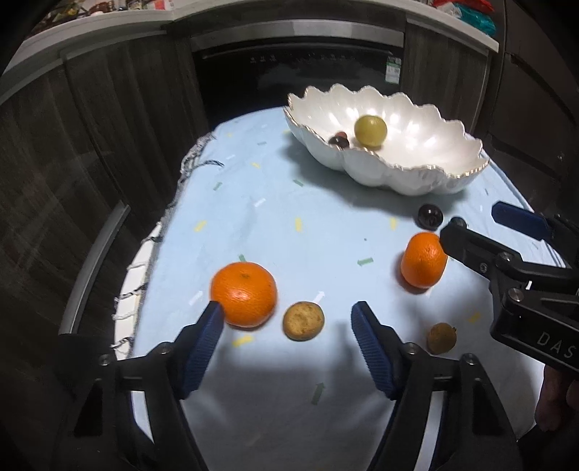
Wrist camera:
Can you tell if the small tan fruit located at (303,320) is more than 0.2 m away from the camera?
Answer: no
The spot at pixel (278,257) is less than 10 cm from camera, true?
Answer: no
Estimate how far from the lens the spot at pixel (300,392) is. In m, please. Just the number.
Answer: 0.116
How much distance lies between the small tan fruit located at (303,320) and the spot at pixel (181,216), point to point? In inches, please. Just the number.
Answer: 6.4
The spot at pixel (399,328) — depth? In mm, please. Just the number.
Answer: 136
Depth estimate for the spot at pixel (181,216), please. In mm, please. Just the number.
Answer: 212
